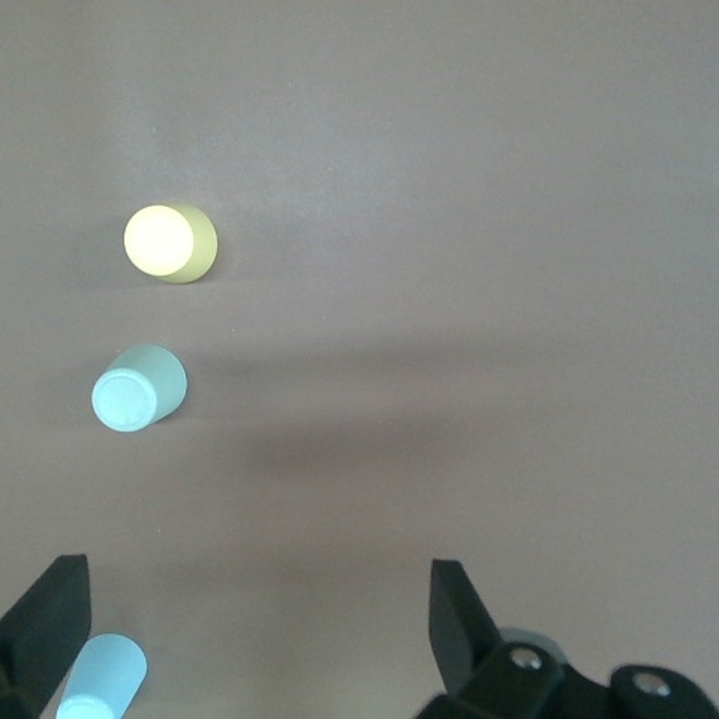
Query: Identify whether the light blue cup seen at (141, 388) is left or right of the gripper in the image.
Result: left
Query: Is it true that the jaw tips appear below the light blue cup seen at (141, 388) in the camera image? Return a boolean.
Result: true
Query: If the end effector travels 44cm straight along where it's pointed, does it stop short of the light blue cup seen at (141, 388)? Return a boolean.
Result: false
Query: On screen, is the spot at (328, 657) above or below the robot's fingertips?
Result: below
